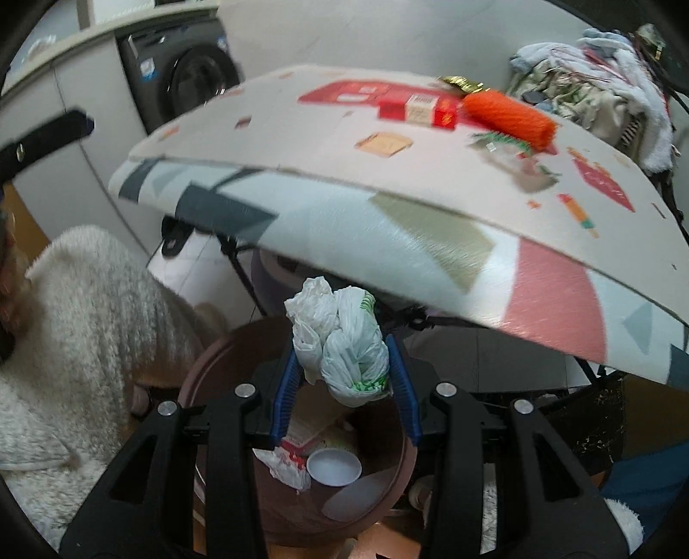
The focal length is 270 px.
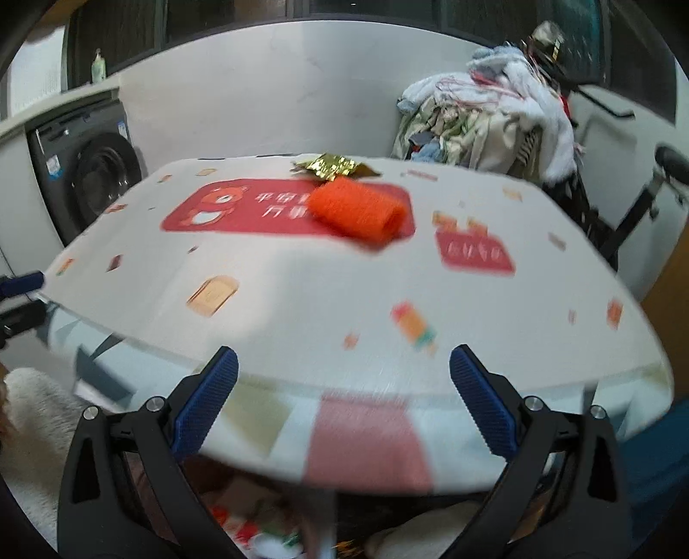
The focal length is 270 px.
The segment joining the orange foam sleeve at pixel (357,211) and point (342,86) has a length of 103.7 cm.
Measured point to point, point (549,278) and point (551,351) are 11.5 cm apart.
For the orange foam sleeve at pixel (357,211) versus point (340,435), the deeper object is the orange foam sleeve at pixel (357,211).
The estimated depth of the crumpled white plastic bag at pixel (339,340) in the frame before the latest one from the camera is 10.4 cm.
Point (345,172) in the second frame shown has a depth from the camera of 41.3 cm.
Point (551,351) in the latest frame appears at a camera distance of 17.9 cm.
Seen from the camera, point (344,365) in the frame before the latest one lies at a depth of 10.1 cm.
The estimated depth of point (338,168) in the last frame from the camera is 42.4 cm.
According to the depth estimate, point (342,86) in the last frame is 96.8 cm from the camera.
